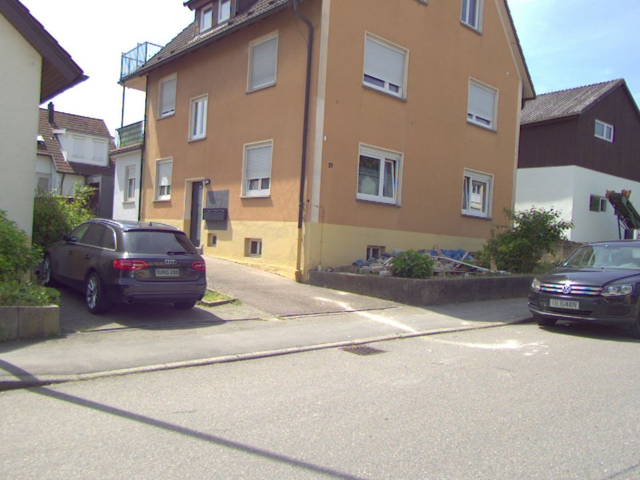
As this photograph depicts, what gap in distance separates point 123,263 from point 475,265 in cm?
1040

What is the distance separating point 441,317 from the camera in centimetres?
996

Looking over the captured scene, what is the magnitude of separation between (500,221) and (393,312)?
7.35 metres

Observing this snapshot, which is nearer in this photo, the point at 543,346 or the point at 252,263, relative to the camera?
the point at 543,346

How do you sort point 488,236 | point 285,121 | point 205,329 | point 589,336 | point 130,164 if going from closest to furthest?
point 205,329, point 589,336, point 285,121, point 488,236, point 130,164

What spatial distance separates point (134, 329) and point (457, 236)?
12.5m

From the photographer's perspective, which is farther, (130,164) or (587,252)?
(130,164)

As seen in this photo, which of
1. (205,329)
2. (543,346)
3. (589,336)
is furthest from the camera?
(589,336)

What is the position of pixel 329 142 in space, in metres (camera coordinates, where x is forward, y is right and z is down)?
(13.18, 0.20, -2.31)

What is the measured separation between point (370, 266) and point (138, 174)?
35.2ft

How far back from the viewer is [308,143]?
1279 cm

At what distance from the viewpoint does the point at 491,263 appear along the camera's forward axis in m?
14.8

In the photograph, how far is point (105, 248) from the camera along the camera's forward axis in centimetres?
748

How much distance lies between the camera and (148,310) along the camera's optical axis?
26.8 ft

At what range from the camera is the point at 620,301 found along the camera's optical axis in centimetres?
930

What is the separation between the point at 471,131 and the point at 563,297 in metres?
9.15

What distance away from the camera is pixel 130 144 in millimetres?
19335

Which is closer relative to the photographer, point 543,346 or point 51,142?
point 543,346

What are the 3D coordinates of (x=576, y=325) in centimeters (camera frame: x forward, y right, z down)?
(1020, 455, 147)

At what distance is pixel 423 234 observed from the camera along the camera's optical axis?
16.2 meters

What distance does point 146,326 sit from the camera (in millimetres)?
7301

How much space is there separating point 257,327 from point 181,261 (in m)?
1.55

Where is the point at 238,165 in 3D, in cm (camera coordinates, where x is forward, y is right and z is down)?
(1472, -231, -201)
